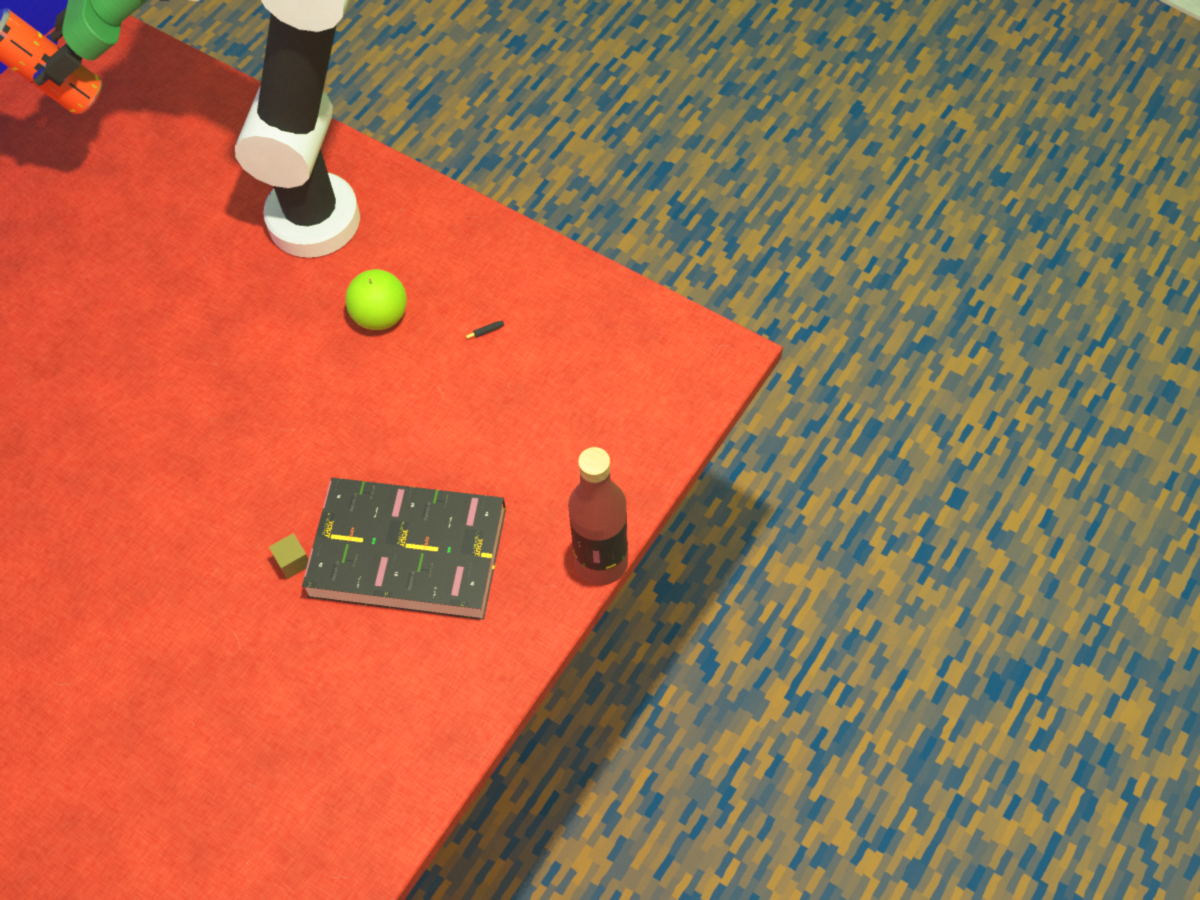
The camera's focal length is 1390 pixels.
The distance between the lens and the cube at (290, 556) is 1.53 m.
In this image, the depth of the plug at (485, 329) is roughly 1.70 m.
From where the picture was taken, the bottle at (598, 521) is about 1.41 m away.
